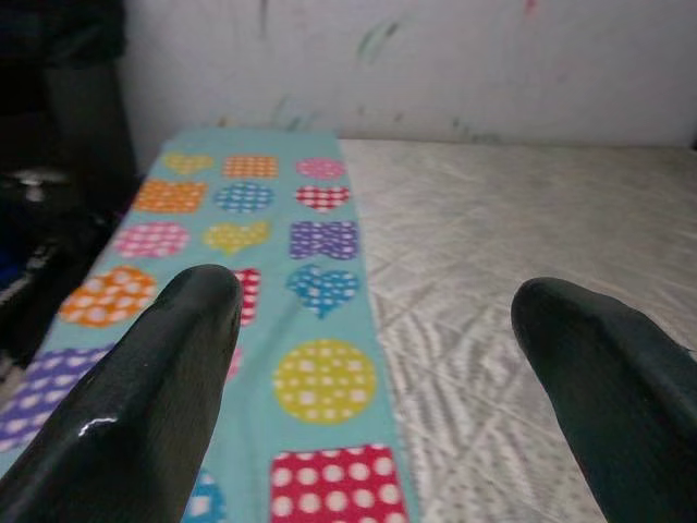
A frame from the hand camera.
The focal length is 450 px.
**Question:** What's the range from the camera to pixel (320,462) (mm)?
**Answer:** 495 millimeters.

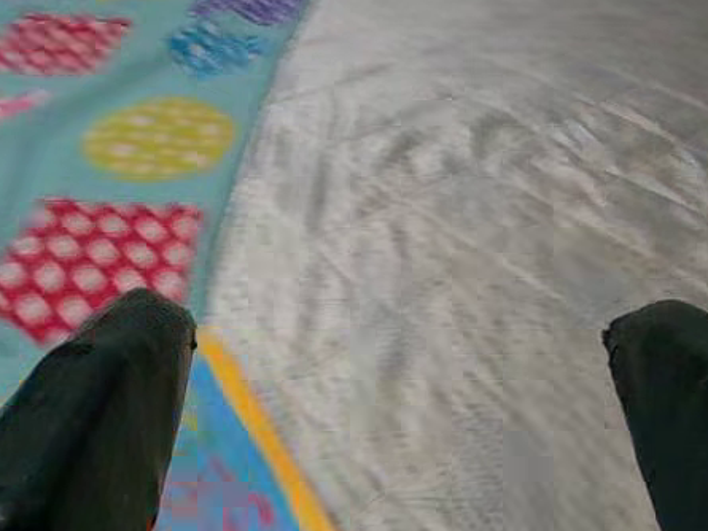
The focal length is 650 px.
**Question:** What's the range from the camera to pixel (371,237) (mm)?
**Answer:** 530 millimeters.

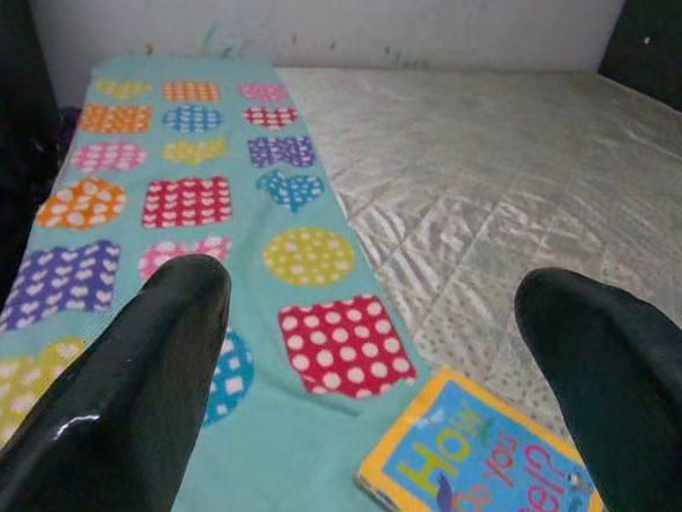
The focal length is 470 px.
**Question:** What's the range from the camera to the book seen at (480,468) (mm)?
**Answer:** 448 millimeters.

